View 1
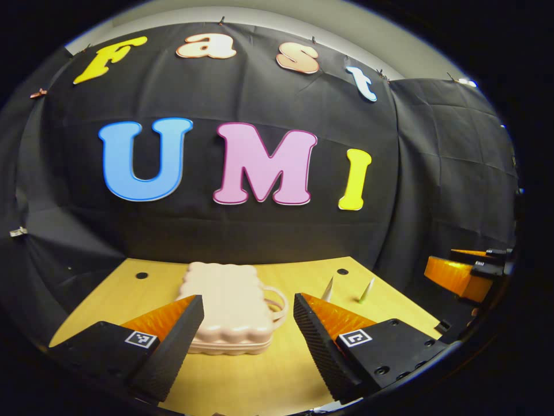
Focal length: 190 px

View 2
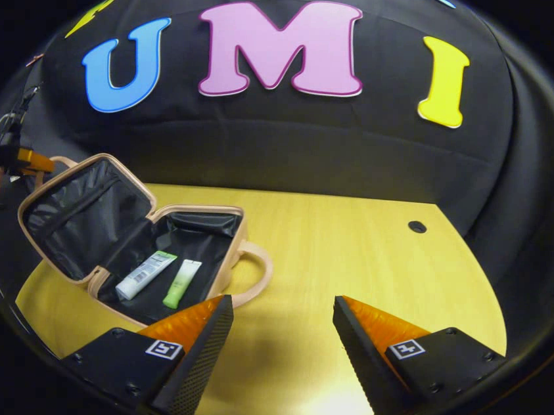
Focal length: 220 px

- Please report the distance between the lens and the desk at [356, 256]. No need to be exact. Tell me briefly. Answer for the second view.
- 16 in.
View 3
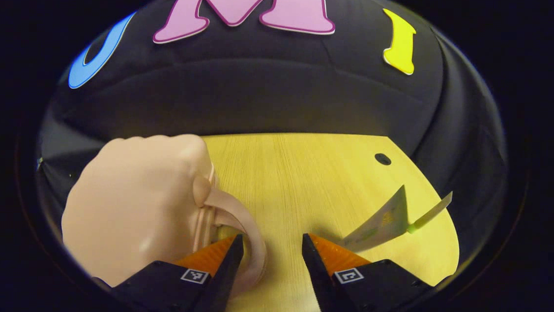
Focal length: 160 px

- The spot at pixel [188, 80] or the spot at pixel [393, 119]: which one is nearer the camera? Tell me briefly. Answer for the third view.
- It's the spot at pixel [188, 80].
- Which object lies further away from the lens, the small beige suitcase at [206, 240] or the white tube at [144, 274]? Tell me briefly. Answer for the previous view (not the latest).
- It's the small beige suitcase.
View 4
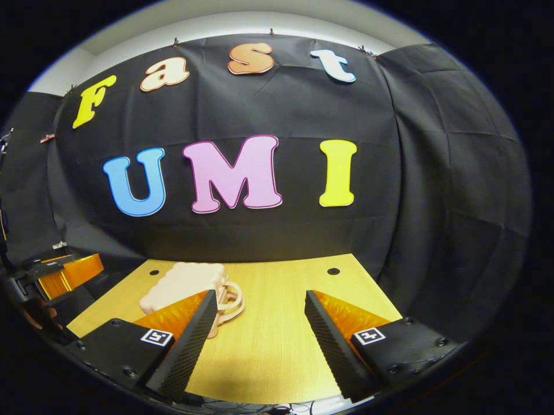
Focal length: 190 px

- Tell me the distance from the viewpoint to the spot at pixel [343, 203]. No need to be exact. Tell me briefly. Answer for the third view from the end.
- Maybe 23 in.
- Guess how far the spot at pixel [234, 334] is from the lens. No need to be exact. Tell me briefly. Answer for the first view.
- It's roughly 10 in from the lens.
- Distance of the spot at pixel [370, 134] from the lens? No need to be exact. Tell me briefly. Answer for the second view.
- Maybe 18 in.
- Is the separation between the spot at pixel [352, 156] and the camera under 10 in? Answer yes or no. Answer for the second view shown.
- no
